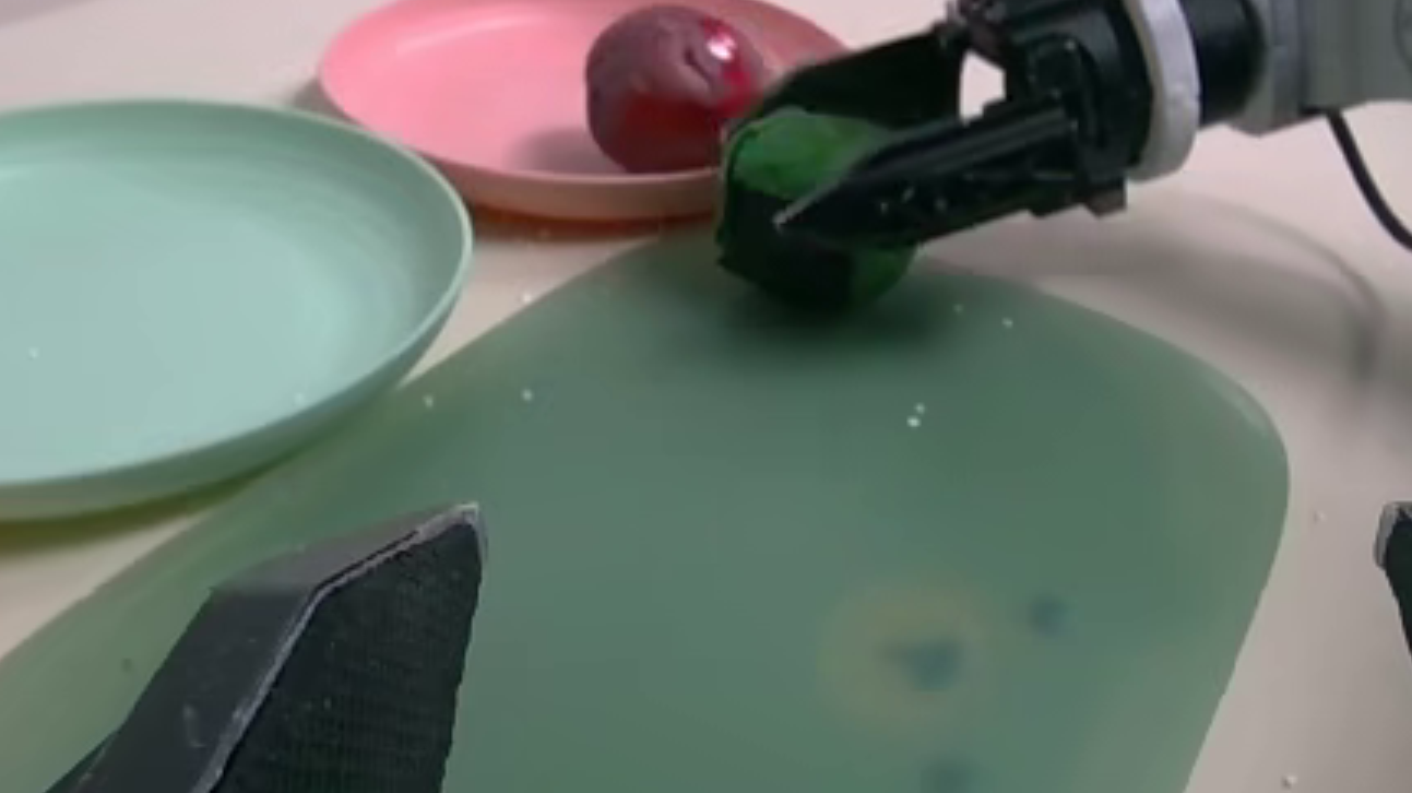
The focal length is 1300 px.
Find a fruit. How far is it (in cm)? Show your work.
Location: (673, 73)
Endpoints: (614, 157), (716, 16)
Size in pixels = sqrt((716 - 614)^2 + (157 - 16)^2) = 174 px
True size ≈ 5.5 cm
Depth = focal length * true size / size in pixels = 1300 * 5.5 / 174 = 41.1 cm
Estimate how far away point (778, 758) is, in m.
0.24
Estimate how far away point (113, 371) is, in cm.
32.2
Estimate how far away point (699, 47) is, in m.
0.41
